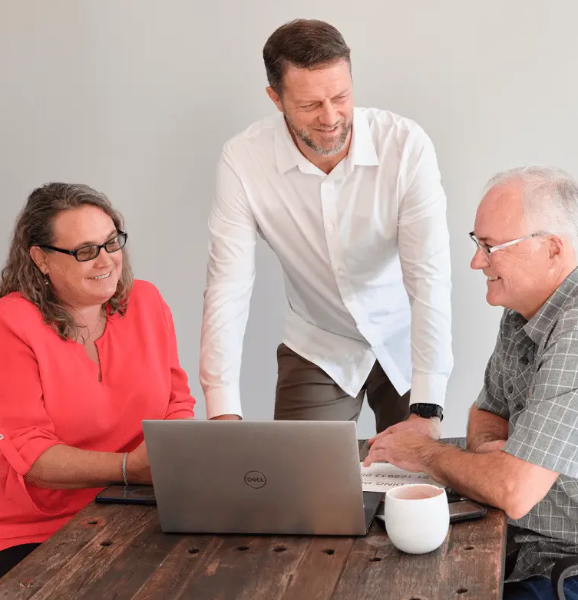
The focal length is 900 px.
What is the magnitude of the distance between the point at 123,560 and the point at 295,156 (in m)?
1.35

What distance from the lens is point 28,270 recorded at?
7.28 ft

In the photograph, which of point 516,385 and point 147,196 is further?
point 147,196

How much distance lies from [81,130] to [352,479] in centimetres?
215

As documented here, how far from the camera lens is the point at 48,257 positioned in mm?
2227

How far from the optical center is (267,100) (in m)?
3.11

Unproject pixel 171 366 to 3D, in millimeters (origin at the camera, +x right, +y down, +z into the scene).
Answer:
(-313, 177, 2402)

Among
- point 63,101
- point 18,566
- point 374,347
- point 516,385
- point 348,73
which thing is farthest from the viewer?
point 63,101

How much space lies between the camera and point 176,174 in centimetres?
323

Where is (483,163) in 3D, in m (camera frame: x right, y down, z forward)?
(0.66, -0.46, 3.03)

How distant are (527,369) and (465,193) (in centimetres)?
125

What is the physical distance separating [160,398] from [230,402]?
0.20 metres

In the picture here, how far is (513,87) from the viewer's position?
2974 millimetres

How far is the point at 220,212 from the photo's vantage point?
2.59m

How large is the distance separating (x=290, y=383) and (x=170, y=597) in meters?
1.43

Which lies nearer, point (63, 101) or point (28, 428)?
point (28, 428)

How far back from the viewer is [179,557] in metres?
1.53

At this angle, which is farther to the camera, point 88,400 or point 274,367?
point 274,367

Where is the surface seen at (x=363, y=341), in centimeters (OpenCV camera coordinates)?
(23, 13, 275)

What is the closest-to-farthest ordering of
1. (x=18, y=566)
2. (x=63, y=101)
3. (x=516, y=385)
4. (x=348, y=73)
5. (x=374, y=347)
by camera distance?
1. (x=18, y=566)
2. (x=516, y=385)
3. (x=348, y=73)
4. (x=374, y=347)
5. (x=63, y=101)

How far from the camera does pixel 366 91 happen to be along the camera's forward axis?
10.0ft

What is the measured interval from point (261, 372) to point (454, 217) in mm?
909

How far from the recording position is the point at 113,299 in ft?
7.69
